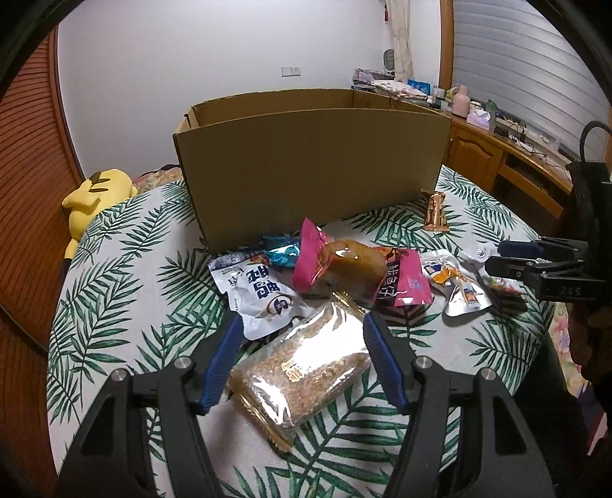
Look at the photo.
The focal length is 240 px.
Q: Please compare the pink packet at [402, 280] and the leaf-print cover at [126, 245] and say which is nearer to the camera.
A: pink packet
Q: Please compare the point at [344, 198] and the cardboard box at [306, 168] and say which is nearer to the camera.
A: cardboard box at [306, 168]
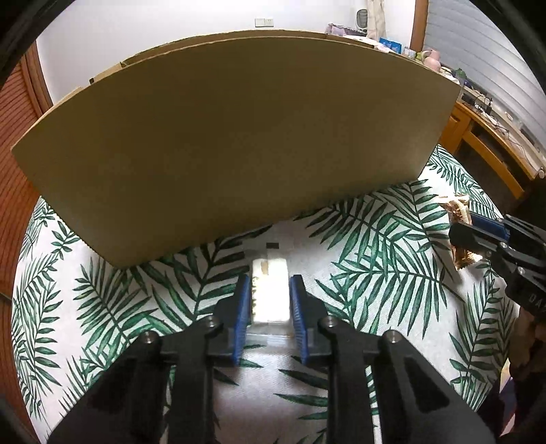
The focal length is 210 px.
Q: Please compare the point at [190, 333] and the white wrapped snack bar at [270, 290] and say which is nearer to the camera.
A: point at [190, 333]
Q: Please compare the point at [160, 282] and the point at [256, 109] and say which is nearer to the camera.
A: point at [256, 109]
